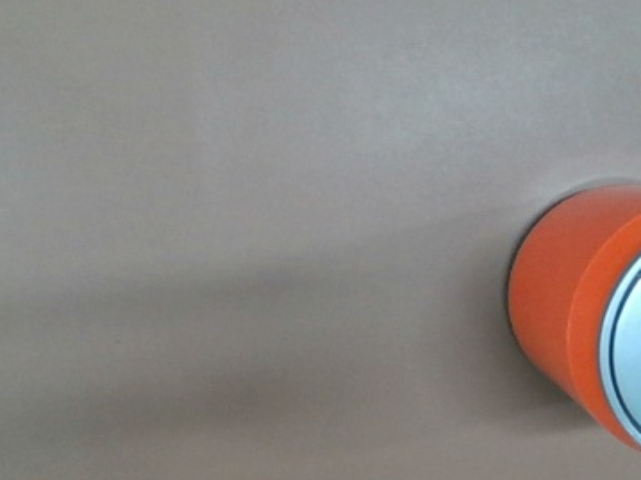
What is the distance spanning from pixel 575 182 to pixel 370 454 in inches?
11.83

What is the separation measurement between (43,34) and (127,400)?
323 millimetres

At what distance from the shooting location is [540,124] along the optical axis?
586mm

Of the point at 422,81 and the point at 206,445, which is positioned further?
the point at 206,445

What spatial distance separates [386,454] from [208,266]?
0.236 metres

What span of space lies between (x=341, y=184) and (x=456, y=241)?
110mm

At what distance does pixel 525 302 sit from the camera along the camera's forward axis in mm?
542

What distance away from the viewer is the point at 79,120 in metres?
0.600

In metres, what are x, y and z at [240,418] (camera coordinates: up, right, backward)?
(-0.164, -0.073, -0.622)

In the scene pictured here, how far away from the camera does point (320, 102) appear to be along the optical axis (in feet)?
1.940

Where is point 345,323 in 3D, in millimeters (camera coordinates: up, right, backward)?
(-75, 22, -610)

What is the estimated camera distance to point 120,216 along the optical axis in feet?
1.991

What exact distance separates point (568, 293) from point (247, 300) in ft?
0.910

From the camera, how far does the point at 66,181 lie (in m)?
0.605

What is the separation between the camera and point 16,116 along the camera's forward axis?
1.971 ft

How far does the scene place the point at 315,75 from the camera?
1.933 ft

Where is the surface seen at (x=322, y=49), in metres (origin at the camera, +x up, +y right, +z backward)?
(0.156, 0.002, -0.587)

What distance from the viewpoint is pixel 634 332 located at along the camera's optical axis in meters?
0.408

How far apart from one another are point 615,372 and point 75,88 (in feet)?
1.557
